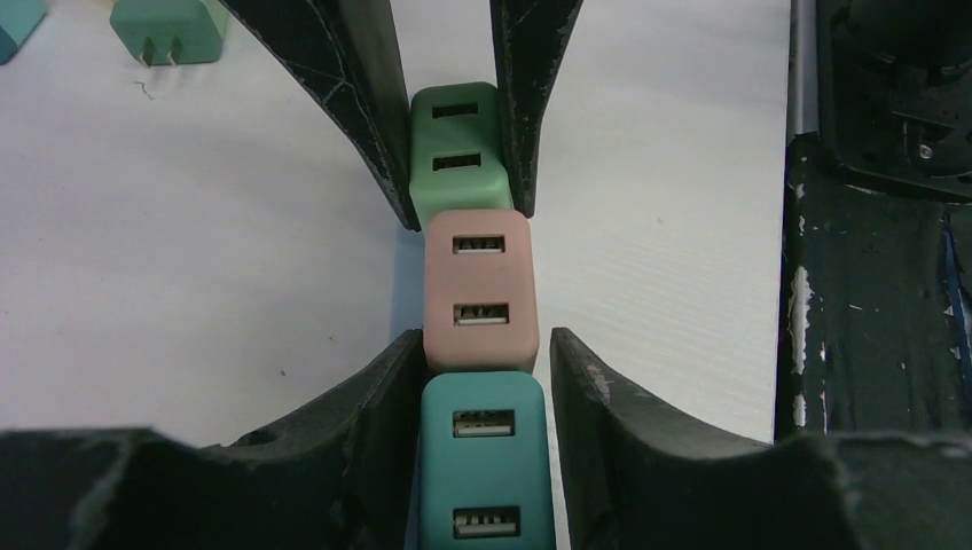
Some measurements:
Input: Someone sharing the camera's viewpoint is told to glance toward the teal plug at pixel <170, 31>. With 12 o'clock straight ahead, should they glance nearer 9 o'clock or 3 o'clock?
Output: 9 o'clock
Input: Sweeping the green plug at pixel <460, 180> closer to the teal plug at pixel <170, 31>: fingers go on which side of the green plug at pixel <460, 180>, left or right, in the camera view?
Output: right
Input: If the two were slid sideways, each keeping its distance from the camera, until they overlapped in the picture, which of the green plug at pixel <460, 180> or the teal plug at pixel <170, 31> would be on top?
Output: the green plug
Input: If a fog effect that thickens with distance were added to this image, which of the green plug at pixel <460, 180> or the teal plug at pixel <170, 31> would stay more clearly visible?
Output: the green plug
